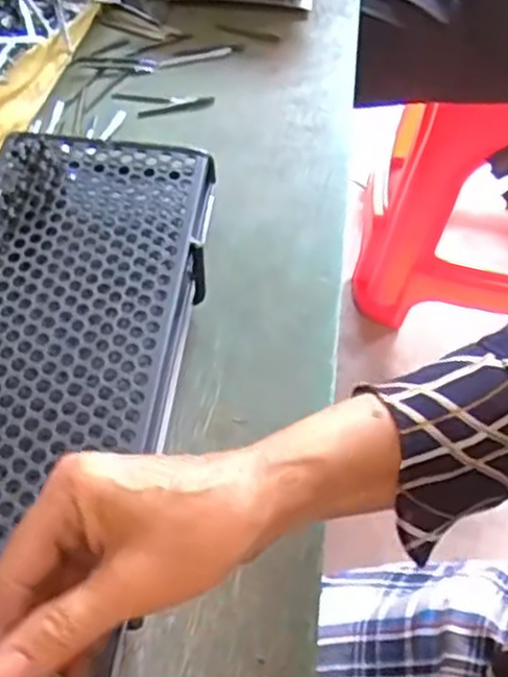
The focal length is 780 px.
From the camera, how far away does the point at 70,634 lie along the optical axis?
0.288 meters

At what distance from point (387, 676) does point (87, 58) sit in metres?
0.568

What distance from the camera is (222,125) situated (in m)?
0.659

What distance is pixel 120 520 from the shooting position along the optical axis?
297mm

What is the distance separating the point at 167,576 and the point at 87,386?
16.7 cm

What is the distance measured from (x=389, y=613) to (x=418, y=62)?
640 mm

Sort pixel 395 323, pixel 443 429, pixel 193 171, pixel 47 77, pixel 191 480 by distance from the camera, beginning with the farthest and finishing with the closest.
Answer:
pixel 395 323, pixel 47 77, pixel 193 171, pixel 443 429, pixel 191 480

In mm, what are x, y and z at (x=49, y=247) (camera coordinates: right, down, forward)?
(-131, -58, 496)

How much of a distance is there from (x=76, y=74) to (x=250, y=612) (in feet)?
1.636

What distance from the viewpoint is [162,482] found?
1.002 feet

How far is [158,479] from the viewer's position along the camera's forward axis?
1.005 feet

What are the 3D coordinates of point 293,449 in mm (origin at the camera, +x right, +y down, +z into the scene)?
(16, 45, 323)

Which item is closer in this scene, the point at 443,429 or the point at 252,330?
the point at 443,429

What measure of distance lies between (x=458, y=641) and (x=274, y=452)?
21.6 cm

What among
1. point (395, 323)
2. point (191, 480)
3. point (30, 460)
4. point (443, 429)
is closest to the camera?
point (191, 480)

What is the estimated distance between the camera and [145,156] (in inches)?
21.34

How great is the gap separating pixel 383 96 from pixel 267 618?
699 mm

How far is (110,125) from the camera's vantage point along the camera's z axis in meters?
0.659

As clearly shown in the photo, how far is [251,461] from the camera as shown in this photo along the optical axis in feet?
1.037

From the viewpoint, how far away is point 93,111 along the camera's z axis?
669 millimetres

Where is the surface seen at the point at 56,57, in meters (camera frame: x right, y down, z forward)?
(-0.173, -0.246, 0.669)

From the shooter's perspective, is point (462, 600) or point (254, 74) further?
point (254, 74)

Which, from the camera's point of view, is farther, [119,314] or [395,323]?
[395,323]
